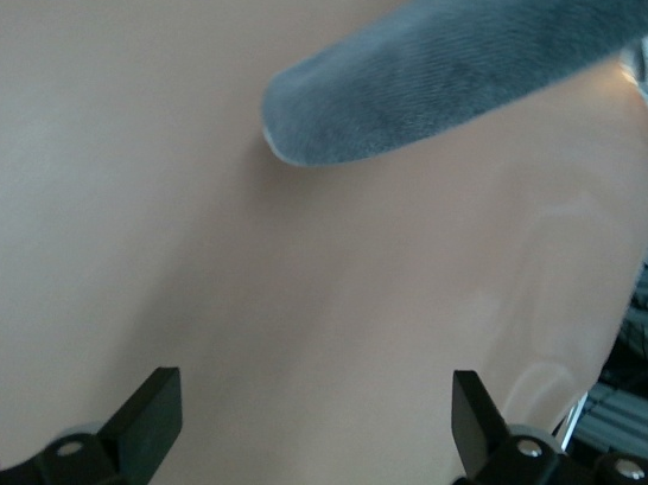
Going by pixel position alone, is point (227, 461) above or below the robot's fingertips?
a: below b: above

a

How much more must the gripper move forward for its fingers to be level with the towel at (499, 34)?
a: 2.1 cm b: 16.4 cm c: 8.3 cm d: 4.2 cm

c

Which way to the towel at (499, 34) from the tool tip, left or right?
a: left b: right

b

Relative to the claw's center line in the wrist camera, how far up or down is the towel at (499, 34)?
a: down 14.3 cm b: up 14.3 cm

b

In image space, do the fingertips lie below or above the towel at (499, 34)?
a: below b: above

a

